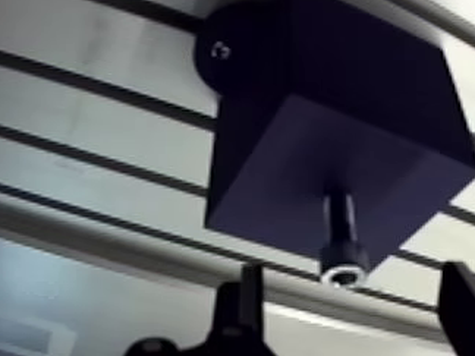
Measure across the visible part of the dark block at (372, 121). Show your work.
True size ≈ 9.4 cm
Endpoints: (216, 131), (462, 116)
Size in pixels = √((462 - 216)² + (131 - 116)²) = 246 px
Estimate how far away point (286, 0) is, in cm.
19.2
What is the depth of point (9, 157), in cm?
28.9
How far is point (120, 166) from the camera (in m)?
0.297
